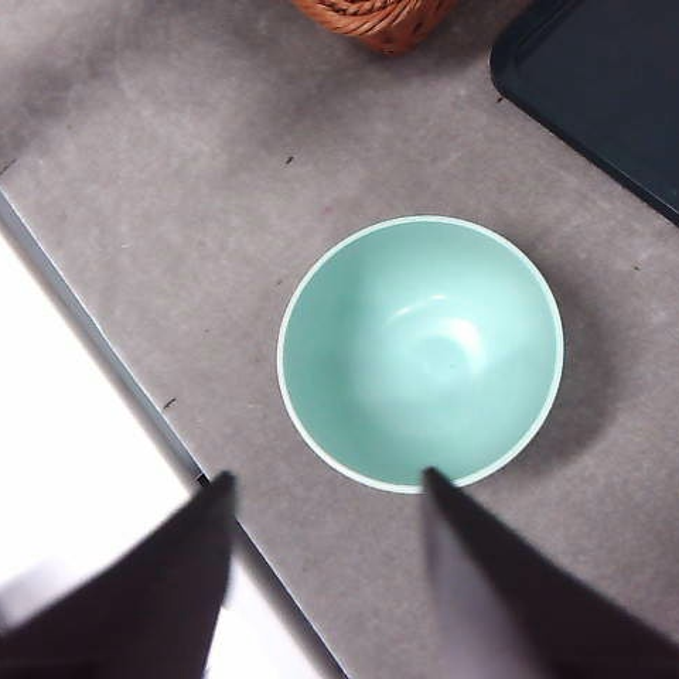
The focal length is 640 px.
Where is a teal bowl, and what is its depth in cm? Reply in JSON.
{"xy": [419, 354], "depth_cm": 32.2}
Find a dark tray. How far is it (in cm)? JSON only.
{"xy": [651, 85], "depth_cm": 32.2}
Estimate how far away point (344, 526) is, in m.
0.310
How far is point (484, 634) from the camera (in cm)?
8.6
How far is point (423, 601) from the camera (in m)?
0.289
